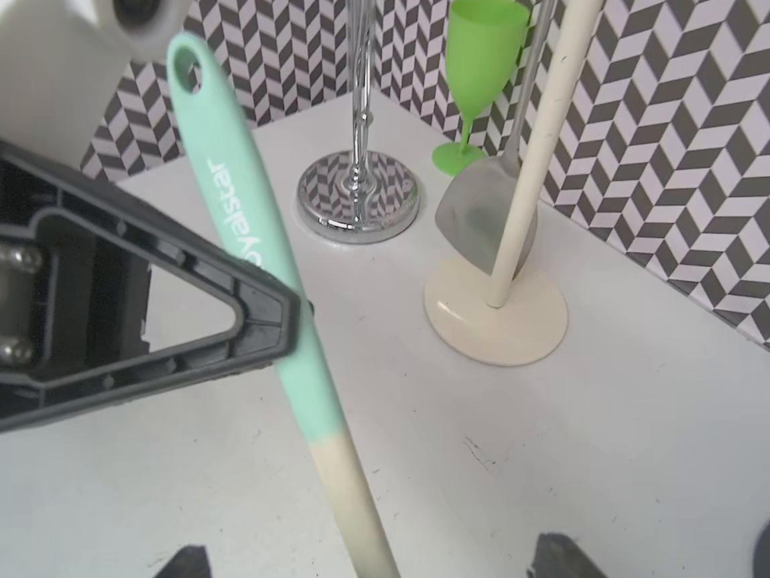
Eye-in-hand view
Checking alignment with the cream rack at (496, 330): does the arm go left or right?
Right.
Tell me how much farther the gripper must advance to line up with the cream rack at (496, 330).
Approximately 311 millimeters.
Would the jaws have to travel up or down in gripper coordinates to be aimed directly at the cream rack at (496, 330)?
Down.
